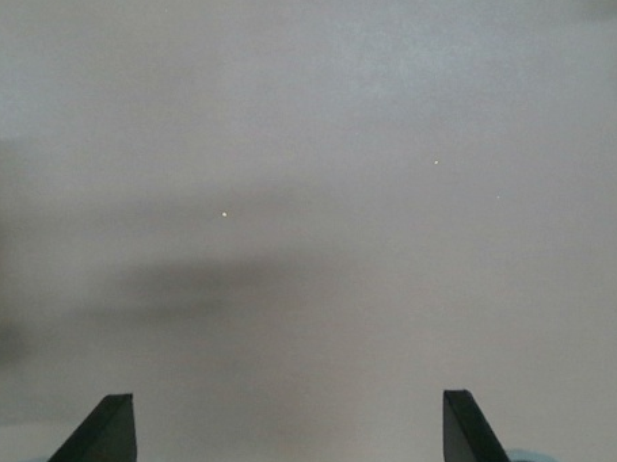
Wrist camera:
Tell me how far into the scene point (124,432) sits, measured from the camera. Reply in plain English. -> Its depth is about 14.7 cm.
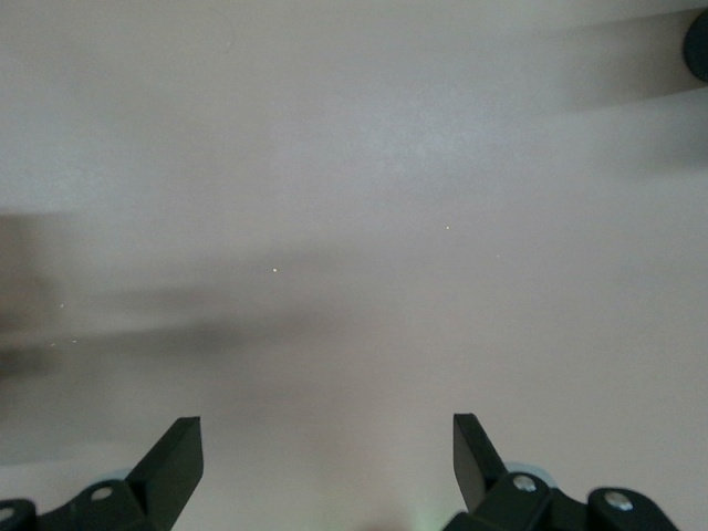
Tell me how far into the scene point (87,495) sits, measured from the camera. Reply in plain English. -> Its depth is about 10.1 cm.
